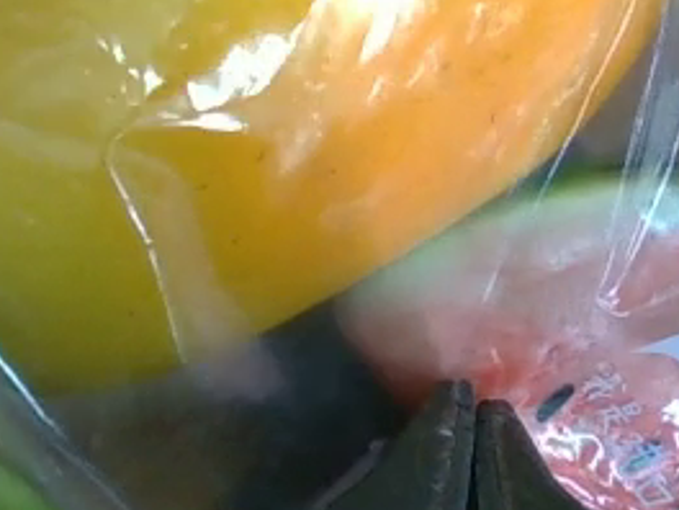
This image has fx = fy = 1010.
Range to point (201, 199) in centimetres? 10.4
Q: distance between point (289, 122) and point (631, 482) in centimetres? 6.8
How far is point (289, 122) from where the picture was taken in centimetres? 10.5
What's the length of the vector from point (384, 52) to point (266, 346) in centimetres? 4.0
For my depth test, please say which of point (384, 52) and point (631, 482) is the farther object. point (631, 482)
Looking at this photo, what's the depth of point (266, 346) in centimetres? 12.6
Estimate the real-world distance between point (160, 104) and point (201, 199). Measure in centimetres. 1.0
